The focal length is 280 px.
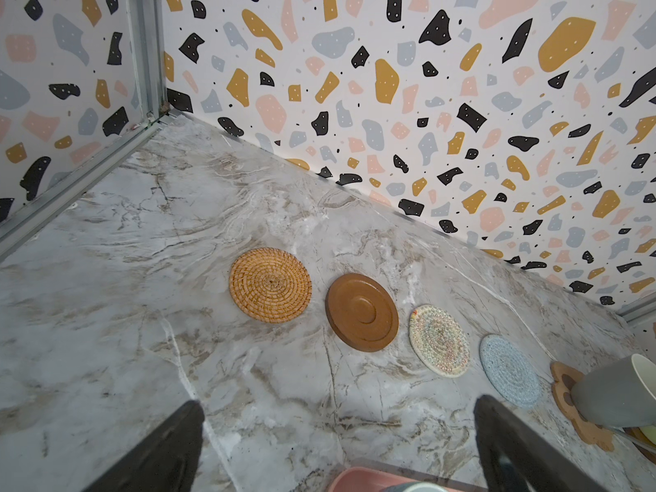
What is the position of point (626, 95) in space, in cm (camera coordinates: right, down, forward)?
(46.6, -21.9, 42.6)

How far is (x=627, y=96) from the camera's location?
0.426 metres

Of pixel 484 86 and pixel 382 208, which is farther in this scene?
pixel 382 208

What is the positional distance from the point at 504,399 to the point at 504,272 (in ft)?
0.967

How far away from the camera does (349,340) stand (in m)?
0.347

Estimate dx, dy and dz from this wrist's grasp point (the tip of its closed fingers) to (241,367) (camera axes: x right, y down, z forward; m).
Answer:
(-0.093, 0.066, 0.200)

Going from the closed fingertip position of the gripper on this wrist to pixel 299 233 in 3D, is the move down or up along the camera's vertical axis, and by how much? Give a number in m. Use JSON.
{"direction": "up", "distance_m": 0.072}

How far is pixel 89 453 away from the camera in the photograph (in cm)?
21.5

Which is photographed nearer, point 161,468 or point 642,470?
point 161,468

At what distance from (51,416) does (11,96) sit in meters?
0.316

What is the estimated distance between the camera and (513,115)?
0.467 m

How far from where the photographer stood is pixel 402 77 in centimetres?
45.6

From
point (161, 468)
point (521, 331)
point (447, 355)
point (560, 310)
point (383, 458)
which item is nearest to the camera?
point (161, 468)

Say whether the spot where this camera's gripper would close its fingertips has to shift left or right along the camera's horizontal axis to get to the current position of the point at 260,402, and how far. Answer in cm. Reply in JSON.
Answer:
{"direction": "left", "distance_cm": 7.1}

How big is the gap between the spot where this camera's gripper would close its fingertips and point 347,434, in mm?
237

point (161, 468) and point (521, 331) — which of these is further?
point (521, 331)

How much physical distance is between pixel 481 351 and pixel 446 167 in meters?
0.324

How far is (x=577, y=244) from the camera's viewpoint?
61.0cm

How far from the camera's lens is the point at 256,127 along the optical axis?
0.545 m

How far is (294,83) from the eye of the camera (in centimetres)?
48.5

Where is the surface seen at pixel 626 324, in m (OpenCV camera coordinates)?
(0.756, 0.185, 0.662)

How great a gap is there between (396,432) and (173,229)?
358 millimetres

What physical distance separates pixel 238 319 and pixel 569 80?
58.3 cm

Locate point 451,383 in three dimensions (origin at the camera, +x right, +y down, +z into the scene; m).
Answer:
(0.173, 0.181, 0.371)

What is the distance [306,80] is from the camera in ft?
1.576

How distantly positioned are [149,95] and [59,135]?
16.9 cm

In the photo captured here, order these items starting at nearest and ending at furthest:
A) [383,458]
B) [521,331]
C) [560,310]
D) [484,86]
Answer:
[383,458] → [484,86] → [521,331] → [560,310]
